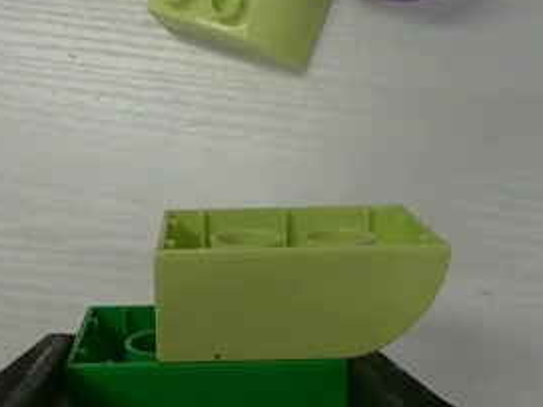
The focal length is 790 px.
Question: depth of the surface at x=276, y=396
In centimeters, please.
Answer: Approximately 13.0 centimeters

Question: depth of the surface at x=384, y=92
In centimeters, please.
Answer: Approximately 23.6 centimeters

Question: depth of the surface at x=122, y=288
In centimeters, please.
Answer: Approximately 24.4 centimeters

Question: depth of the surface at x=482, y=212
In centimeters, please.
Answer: Approximately 22.9 centimeters

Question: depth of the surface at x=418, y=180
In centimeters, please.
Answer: Approximately 23.3 centimeters

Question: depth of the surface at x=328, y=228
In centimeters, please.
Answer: Approximately 14.5 centimeters

